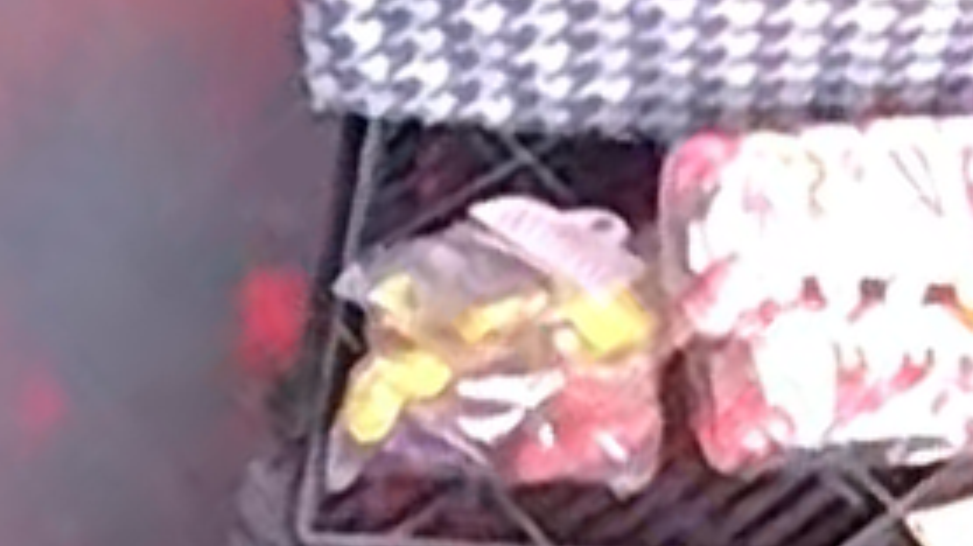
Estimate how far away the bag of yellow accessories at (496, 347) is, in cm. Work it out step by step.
Opposite edges: (334, 414), (664, 414)
True size ≈ 10.0 cm
Apparent size = 664 - 334 = 330 px
Focal length ≈ 2420 px
Depth = focal length * true size / apparent size = 2420 * 10.0 / 330 = 73.3 cm
